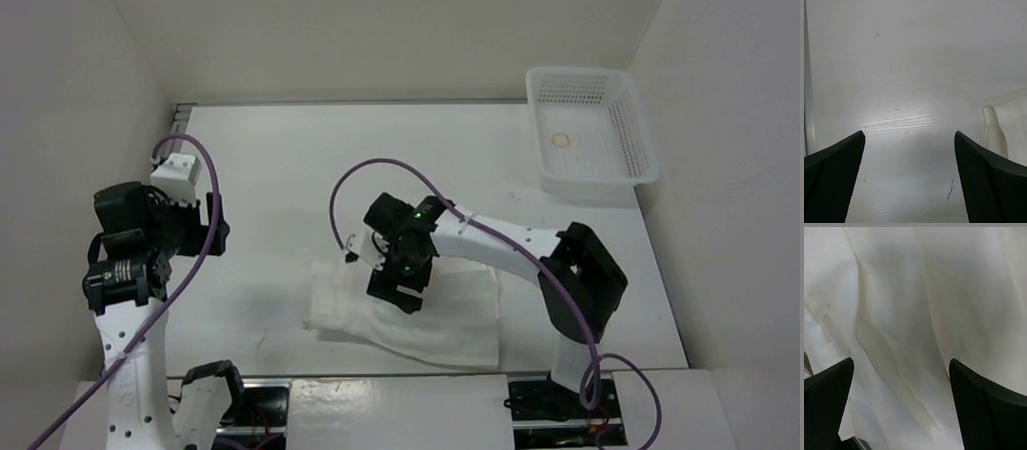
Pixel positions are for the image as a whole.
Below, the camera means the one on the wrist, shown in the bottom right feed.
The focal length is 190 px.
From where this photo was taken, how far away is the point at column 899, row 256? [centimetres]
The point at column 899, row 256 sits about 15.5 centimetres away.
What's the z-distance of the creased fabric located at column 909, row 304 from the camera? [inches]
7.1 inches.
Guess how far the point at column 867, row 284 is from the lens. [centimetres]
17.1 centimetres, roughly.
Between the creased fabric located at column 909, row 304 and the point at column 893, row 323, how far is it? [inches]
It comes to 1.0 inches.
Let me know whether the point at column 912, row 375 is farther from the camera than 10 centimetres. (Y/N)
Y
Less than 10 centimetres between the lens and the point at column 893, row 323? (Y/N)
N
